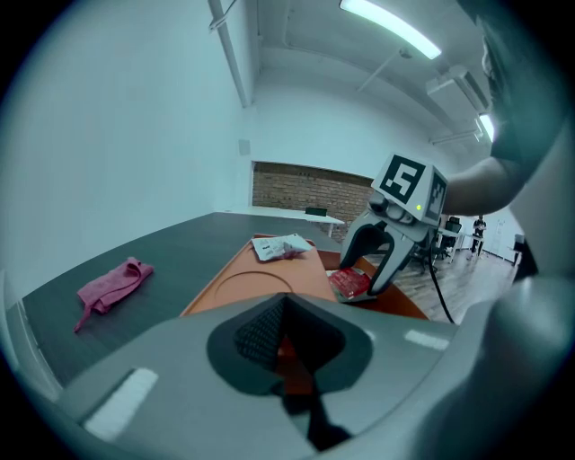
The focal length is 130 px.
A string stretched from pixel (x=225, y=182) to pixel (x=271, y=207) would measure eighty-six centimetres.
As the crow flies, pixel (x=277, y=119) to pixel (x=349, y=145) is one hundred ten centimetres.
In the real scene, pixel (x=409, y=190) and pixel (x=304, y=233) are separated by fifty-six centimetres, point to point.
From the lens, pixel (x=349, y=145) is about one hundred seventy-one centimetres away.
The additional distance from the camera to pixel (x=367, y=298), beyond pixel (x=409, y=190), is eight centimetres.
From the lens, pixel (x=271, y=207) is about one hundred ninety-eight centimetres away.
